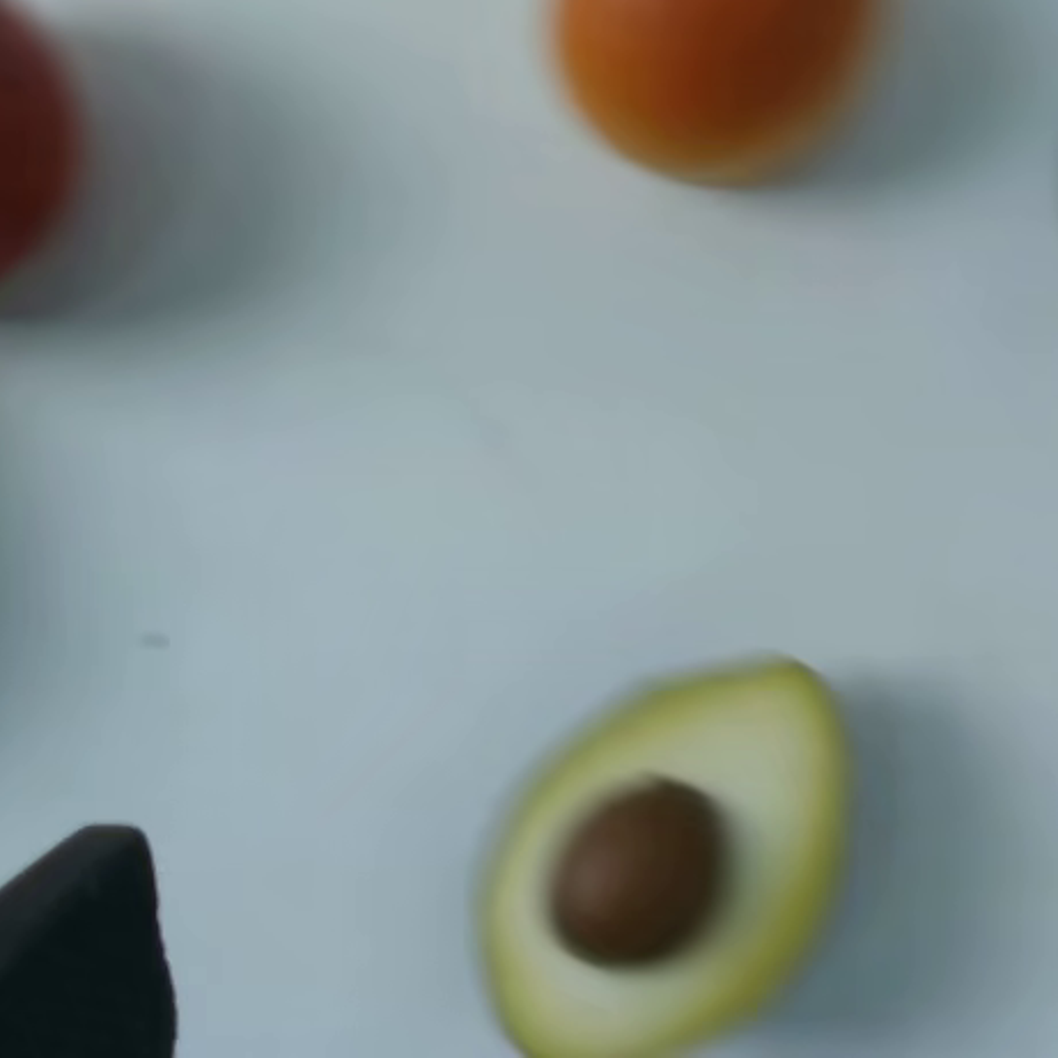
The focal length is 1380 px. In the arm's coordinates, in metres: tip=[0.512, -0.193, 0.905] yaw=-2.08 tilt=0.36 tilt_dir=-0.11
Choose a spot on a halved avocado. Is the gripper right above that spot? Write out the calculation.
Halved avocado: pixel (666, 861)
Spot straight below the gripper: (748, 609)
Error right in the picture ≈ -0.014 m
Error up in the picture ≈ -0.041 m
Picture right, in the arm's axes = (cos(yaw), sin(yaw)) = (cos(-2.08), sin(-2.08)) = (-0.487, -0.873)
Picture up, in the arm's axes = (-sin(yaw), cos(yaw)) = (0.873, -0.487)
Move = error right × picture right + error up × picture up = -0.014 × (-0.487, -0.873) + (-0.041) × (0.873, -0.487) = (-0.029, 0.032) m
Goal = tip + move = (0.512, -0.193) + (-0.029, 0.032) = (0.483, -0.161) m
Length of the move = √((-0.029)² + 0.032²) = 0.043 m
Lined up (within 0.02 m)? 0.043 ≥ 0.02, so no
